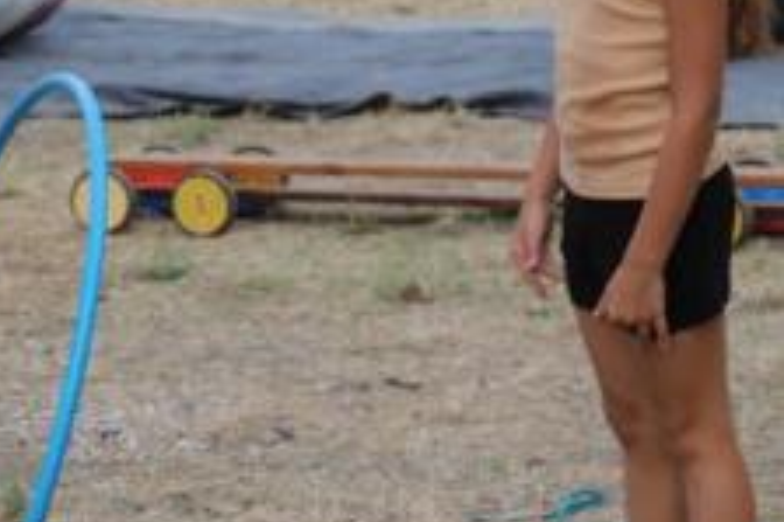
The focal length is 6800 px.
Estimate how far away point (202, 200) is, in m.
15.648
